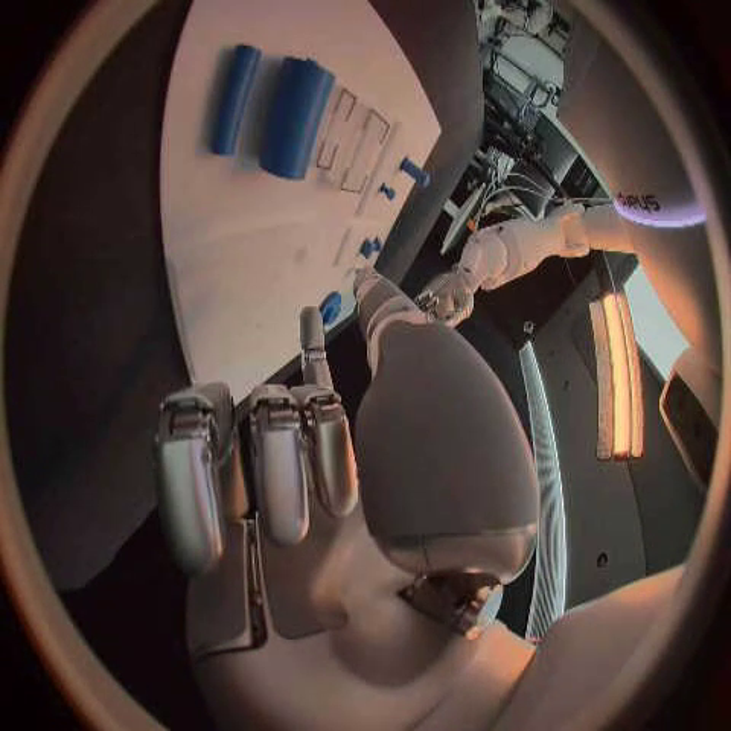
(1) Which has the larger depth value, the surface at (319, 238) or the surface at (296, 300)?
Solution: the surface at (296, 300)
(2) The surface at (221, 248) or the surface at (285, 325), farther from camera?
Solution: the surface at (285, 325)
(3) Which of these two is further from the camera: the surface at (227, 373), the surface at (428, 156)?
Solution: the surface at (428, 156)
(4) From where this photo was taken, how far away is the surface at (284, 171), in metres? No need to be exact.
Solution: around 0.10 m
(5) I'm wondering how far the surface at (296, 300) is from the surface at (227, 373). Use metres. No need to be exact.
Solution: around 0.12 m
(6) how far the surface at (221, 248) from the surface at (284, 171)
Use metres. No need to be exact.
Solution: around 0.07 m
